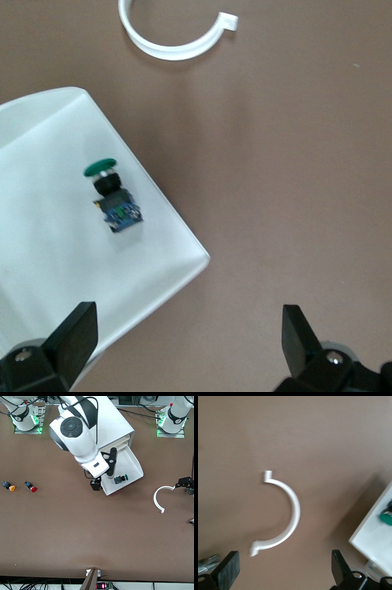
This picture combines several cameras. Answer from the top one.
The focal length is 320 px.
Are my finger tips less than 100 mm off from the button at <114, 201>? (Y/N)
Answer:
N
